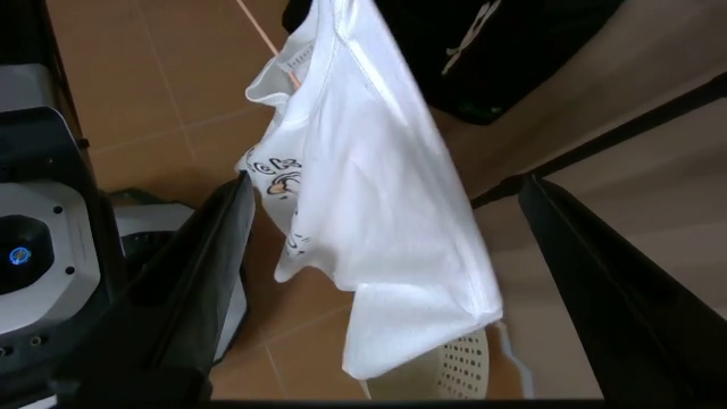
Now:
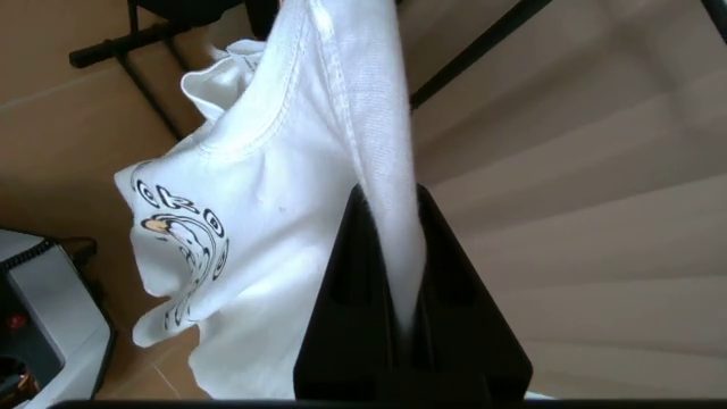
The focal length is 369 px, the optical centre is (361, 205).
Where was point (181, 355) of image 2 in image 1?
[287, 341]
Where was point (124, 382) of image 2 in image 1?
[242, 349]
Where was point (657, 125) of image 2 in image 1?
out of view
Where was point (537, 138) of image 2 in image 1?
[668, 222]
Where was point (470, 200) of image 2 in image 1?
hidden
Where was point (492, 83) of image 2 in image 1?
[625, 161]
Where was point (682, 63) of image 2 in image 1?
out of view
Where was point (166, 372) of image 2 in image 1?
[273, 351]
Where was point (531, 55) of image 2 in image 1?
[671, 141]
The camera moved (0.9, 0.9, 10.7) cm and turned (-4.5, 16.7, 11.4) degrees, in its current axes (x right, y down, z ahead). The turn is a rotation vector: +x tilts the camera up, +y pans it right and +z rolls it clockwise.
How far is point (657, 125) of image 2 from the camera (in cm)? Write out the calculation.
Match in image 1: out of view, so can't triangulate
Depth by eye ≈ 52.9 cm
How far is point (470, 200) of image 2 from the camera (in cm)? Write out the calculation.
Match in image 1: hidden, so can't triangulate
Depth by eye ≈ 88.0 cm
